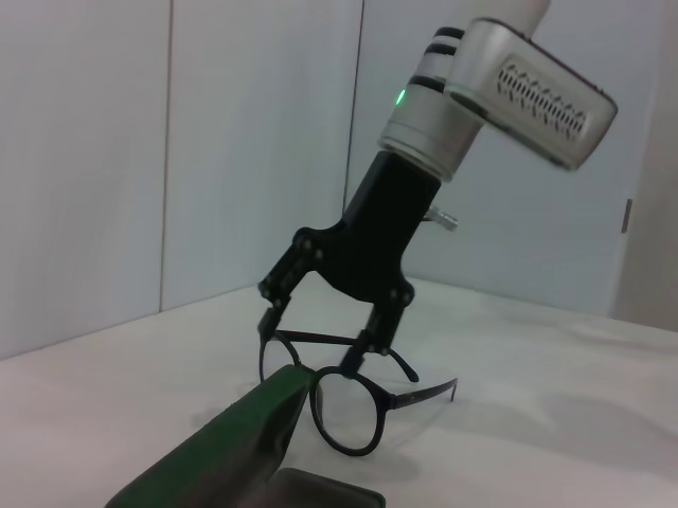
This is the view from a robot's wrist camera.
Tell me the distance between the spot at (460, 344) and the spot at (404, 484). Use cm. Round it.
Estimated: 29 centimetres.
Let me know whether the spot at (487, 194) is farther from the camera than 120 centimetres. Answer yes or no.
no
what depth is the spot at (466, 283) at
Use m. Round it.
Around 0.91 metres.
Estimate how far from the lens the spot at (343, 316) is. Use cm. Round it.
That's 72 centimetres.
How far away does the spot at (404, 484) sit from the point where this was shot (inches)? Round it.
16 inches.
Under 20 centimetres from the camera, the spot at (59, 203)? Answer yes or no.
no
